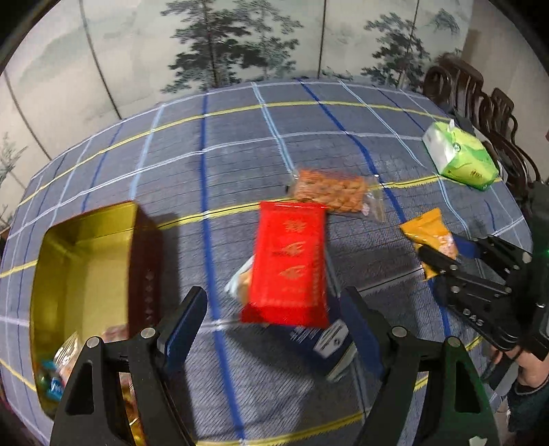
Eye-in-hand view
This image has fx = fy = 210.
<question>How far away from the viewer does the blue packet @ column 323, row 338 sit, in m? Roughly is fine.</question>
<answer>About 0.14 metres.</answer>
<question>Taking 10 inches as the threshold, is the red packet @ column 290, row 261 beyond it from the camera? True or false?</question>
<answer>False.</answer>
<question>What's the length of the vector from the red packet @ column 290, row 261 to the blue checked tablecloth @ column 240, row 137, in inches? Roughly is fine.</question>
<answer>About 8 inches.</answer>
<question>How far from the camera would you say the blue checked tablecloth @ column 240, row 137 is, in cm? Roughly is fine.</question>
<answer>About 27 centimetres.</answer>
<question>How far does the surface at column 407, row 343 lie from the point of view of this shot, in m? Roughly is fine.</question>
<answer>About 0.06 metres.</answer>
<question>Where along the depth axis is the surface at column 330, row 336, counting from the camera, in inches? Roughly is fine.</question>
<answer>About 5 inches.</answer>
